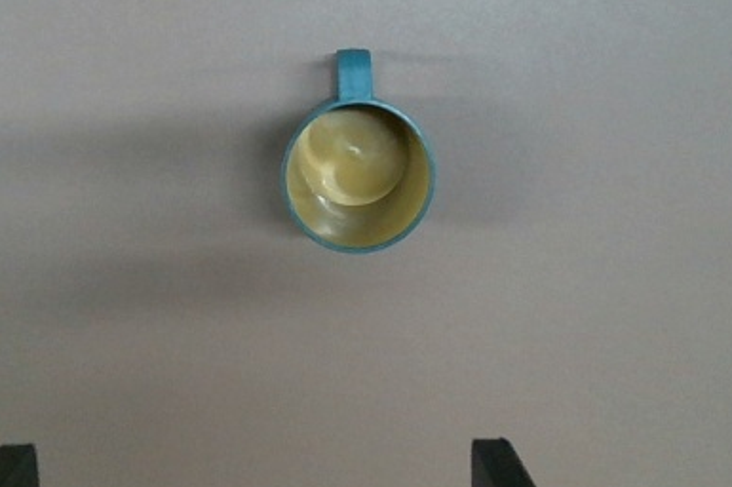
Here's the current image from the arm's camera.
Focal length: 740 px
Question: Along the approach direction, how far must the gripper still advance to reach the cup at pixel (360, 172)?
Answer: That'd be 31.3 cm.

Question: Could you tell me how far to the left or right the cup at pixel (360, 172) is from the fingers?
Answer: For the cup at pixel (360, 172): 4.8 cm to the right.

